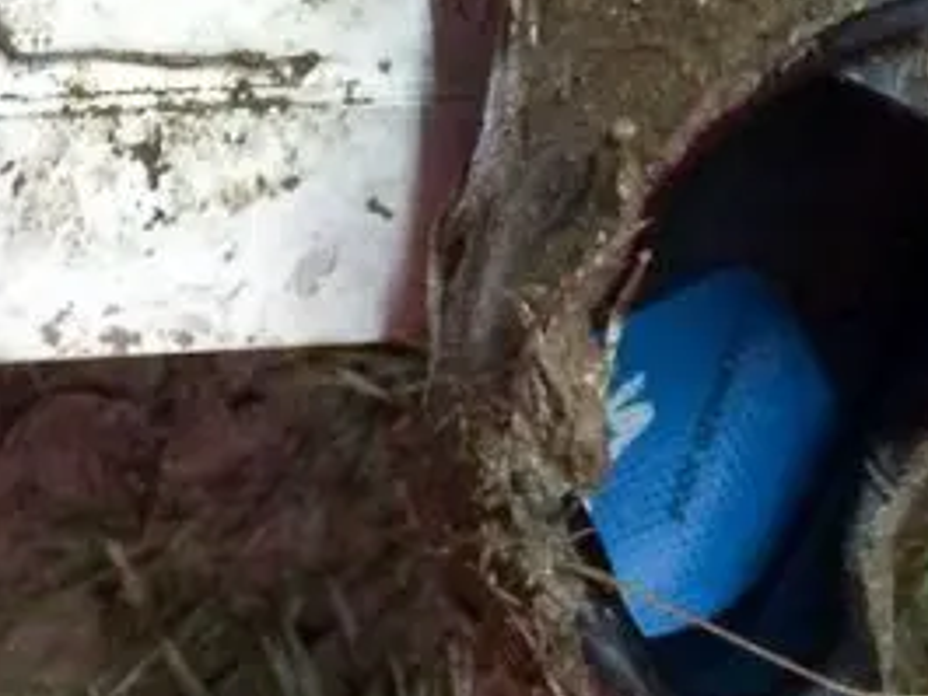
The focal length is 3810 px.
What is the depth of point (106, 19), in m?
0.628
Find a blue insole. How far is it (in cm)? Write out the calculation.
Location: (709, 445)
Edge pixels: (667, 634), (747, 271)
Size in the image = sqrt((747 - 667)^2 + (634 - 271)^2) = 372 px
Physical size: about 5.8 cm
Distance = focal length * physical size / size in the image = 3810 * 5.8 / 372 = 59.4 cm
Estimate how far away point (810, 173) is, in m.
0.600
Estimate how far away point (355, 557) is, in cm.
70.1
